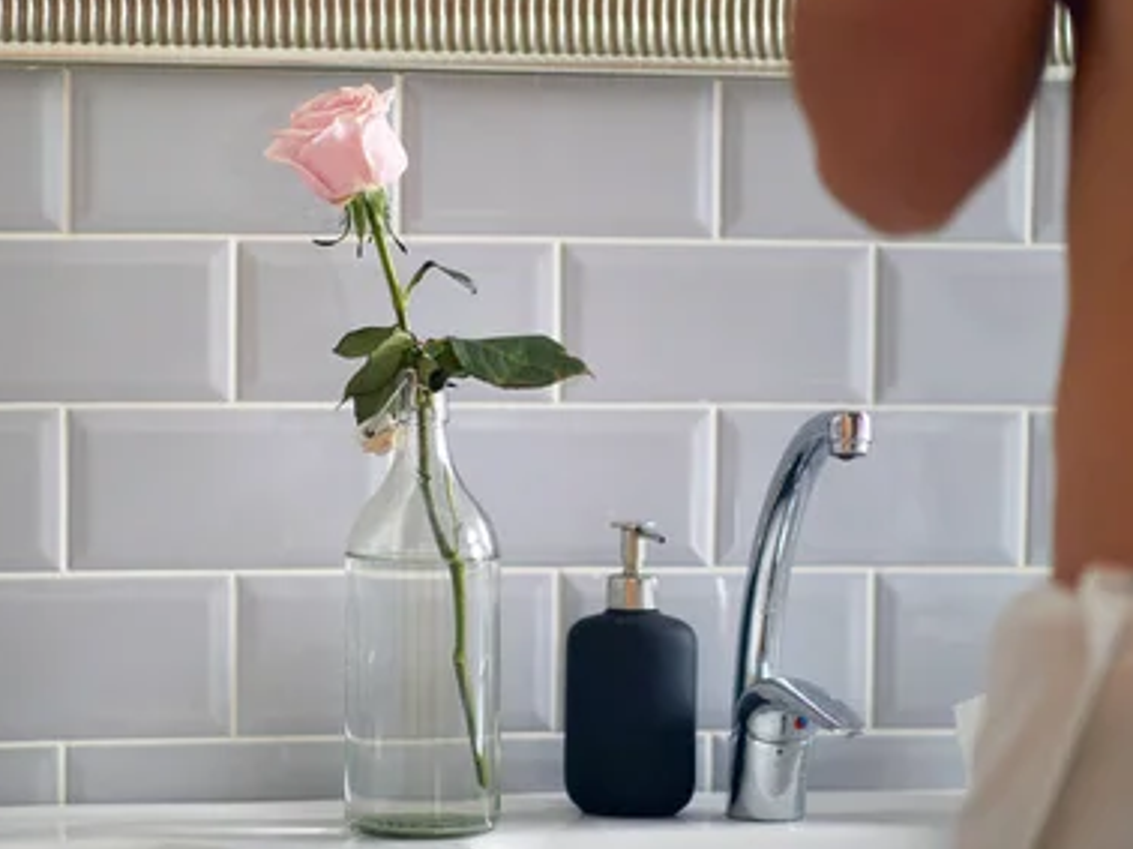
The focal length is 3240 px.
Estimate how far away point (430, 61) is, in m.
1.915
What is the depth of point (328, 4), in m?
1.895
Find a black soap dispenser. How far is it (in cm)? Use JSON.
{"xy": [630, 697], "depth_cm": 185.7}
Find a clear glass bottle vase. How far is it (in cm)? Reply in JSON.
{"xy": [421, 646], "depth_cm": 183.6}
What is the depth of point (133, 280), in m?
1.913
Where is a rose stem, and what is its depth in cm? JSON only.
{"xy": [427, 496], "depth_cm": 183.6}
